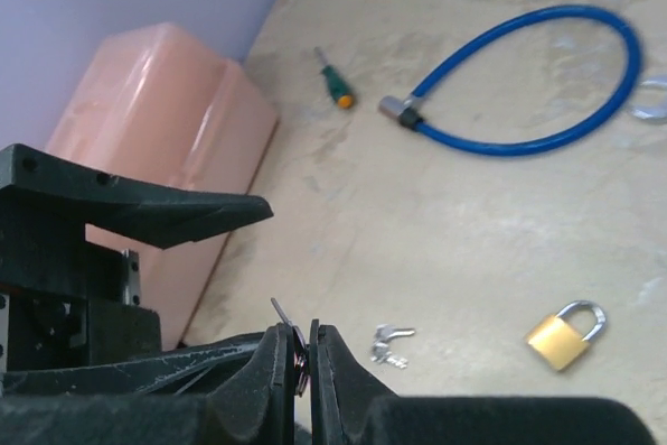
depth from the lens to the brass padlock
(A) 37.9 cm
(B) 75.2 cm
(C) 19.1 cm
(A) 37.9 cm
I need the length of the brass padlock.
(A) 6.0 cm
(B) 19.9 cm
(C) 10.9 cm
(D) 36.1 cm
(A) 6.0 cm
